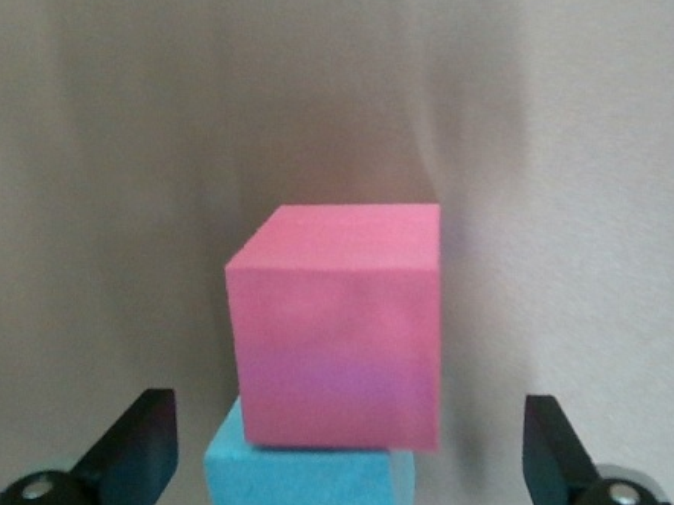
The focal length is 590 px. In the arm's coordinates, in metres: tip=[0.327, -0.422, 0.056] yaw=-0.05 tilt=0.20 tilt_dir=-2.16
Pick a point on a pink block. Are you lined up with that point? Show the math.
Pink block: at (334, 302)
Going straight down, the gripper lands at: (355, 413)
Error right in the image ≈ -0.005 m
Error up in the image ≈ 0.034 m
Image right, in the arm's axes = (cos(yaw), sin(yaw)) = (cos(-0.05), sin(-0.05)) = (0.999, -0.050)
Image up, in the arm's axes = (-sin(yaw), cos(yaw)) = (0.050, 0.999)
Move = error right × image right + error up × image up = -0.005 × (0.999, -0.050) + 0.034 × (0.050, 0.999) = (-0.003, 0.034) m
Goal = tip + move = (0.327, -0.422) + (-0.003, 0.034) = (0.324, -0.388) m
Length of the move = √((-0.003)² + 0.034²) = 0.034 m
Lined up (within 0.02 m)? 0.034 ≥ 0.02, so no
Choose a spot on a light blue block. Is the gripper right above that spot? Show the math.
Light blue block: at (287, 504)
Going straight down, the gripper lands at: (355, 413)
Error right in the image ≈ -0.021 m
Error up in the image ≈ -0.032 m
Image right, in the arm's axes = (cos(yaw), sin(yaw)) = (cos(-0.05), sin(-0.05)) = (0.999, -0.050)
Image up, in the arm's axes = (-sin(yaw), cos(yaw)) = (0.050, 0.999)
Move = error right × image right + error up × image up = -0.021 × (0.999, -0.050) + (-0.032) × (0.050, 0.999) = (-0.023, -0.031) m
Goal = tip + move = (0.327, -0.422) + (-0.023, -0.031) = (0.304, -0.453) m
Length of the move = √((-0.023)² + (-0.031)²) = 0.039 m
Lined up (within 0.02 m)? 0.039 ≥ 0.02, so no
